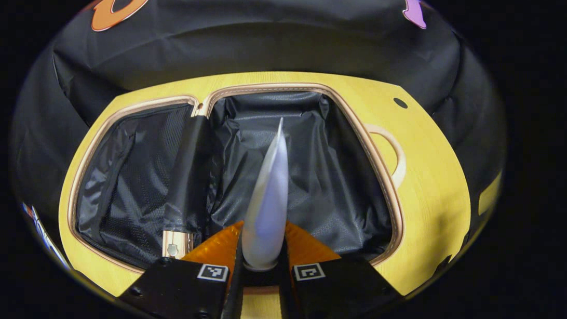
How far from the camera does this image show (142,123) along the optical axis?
0.658 feet

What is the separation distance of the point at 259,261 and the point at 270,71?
0.48 metres

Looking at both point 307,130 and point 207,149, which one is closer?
point 207,149

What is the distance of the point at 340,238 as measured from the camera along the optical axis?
0.18 meters

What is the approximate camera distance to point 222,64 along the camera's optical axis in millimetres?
354

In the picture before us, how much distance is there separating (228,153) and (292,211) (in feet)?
0.42

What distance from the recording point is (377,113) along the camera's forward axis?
0.36 metres

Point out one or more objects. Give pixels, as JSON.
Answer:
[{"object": "tube", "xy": [268, 207]}, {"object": "table", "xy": [431, 181]}]

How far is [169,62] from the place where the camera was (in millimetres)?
295

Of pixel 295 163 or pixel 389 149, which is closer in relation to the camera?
pixel 295 163

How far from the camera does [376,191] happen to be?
17.4 centimetres

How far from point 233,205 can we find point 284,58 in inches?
16.69

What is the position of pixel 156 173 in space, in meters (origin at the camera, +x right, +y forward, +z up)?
(-0.161, 0.164, -0.023)

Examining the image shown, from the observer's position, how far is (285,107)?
0.27 meters

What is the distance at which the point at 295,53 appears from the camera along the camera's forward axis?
0.36 meters

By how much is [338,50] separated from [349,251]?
1.707ft

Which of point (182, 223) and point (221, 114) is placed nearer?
point (182, 223)

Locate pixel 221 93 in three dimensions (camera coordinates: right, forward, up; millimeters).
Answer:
(-98, 230, 121)
